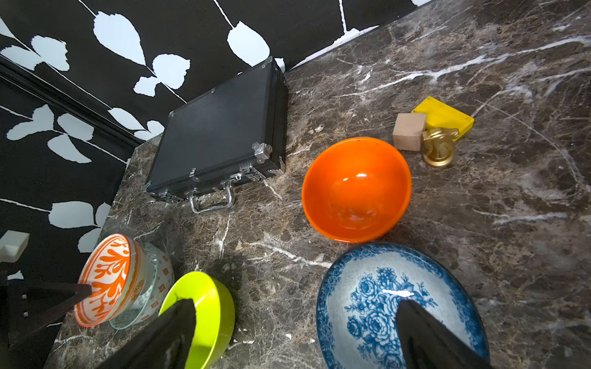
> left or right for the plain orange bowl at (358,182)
Right.
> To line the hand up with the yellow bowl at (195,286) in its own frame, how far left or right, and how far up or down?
Left by 140 mm, then down by 159 mm.
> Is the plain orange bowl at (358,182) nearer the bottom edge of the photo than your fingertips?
No.
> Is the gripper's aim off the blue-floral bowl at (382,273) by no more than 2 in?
No.
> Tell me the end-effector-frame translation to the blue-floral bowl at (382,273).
Right by 88 mm, then down by 74 mm, then forward by 88 mm.
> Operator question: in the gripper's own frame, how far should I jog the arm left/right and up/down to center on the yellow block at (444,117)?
Right by 174 mm, then up by 51 mm.
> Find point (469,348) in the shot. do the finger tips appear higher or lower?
Higher.
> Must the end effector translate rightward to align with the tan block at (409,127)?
Yes.
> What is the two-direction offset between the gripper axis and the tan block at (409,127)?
Right by 134 mm, then up by 41 mm.
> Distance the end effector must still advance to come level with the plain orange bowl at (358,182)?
167 mm.
